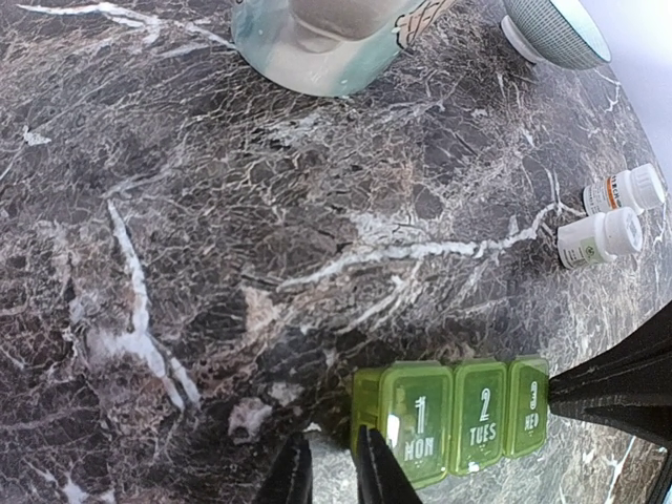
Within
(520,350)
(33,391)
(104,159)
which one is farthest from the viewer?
(520,350)

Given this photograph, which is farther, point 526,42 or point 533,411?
point 526,42

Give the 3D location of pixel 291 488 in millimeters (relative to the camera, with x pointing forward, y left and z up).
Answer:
(64, 7, -49)

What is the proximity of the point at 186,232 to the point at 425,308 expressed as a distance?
94 millimetres

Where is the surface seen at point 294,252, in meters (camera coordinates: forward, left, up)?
(0.124, 0.011, 0.000)

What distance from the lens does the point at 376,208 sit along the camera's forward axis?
0.463 ft

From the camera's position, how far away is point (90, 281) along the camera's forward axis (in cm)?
9.6

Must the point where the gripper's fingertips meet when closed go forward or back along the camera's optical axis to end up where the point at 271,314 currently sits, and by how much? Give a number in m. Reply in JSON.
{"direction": "forward", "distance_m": 0.024}

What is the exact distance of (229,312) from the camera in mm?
111

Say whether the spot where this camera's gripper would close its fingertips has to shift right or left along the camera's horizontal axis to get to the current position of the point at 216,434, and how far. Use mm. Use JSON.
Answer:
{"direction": "left", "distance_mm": 37}

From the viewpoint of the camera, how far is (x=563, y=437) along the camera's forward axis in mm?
160

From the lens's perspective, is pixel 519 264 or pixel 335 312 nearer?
pixel 335 312

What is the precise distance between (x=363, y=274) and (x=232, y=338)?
0.053 meters

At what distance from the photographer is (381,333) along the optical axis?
0.130m

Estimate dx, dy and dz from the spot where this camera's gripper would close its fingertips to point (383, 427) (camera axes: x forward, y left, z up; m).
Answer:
(0.002, -0.014, 0.004)

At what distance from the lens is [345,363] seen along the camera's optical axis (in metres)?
0.122

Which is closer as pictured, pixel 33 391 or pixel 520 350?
pixel 33 391

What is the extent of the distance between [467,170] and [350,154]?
6.6cm

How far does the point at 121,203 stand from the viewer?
4.12 inches

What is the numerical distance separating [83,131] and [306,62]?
0.085 metres

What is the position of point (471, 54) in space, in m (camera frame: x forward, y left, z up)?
(0.201, -0.096, 0.132)

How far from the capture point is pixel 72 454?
81 millimetres

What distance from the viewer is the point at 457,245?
154mm

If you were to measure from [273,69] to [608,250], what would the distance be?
0.618 ft

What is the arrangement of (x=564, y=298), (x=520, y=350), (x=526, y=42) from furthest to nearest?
1. (x=526, y=42)
2. (x=564, y=298)
3. (x=520, y=350)

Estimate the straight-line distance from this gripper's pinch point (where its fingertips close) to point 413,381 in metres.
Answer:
0.029

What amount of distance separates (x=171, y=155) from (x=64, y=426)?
97 mm
